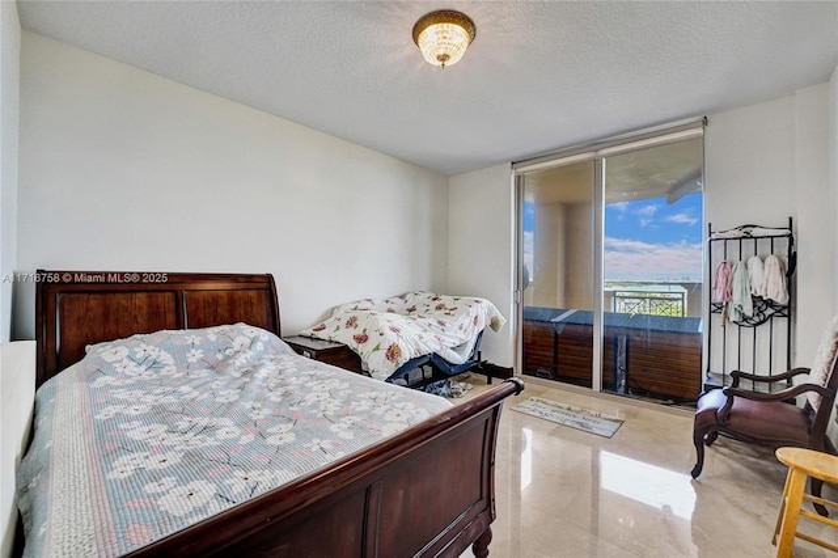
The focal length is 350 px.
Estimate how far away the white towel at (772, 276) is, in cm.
260.4
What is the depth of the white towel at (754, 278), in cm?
267.2
